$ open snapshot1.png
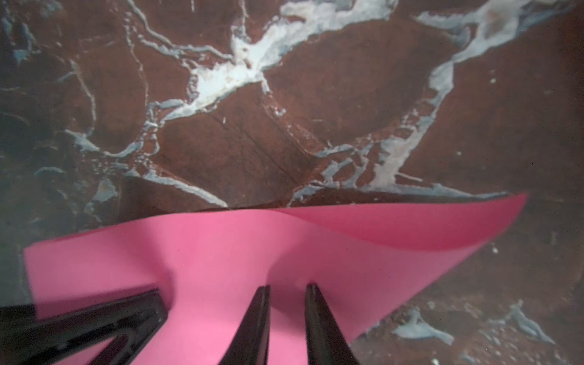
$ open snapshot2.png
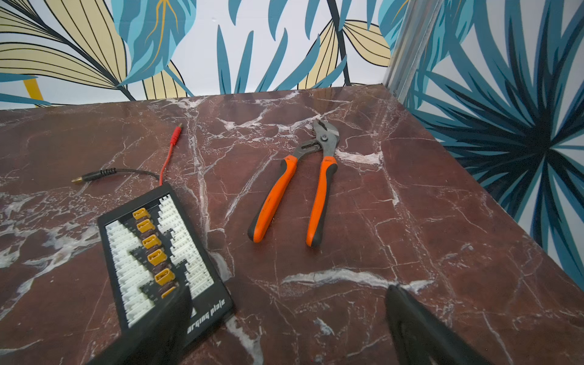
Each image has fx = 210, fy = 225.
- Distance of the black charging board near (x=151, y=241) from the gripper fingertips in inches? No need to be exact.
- About 6 in.
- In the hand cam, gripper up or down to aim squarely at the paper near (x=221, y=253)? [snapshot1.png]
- Up.
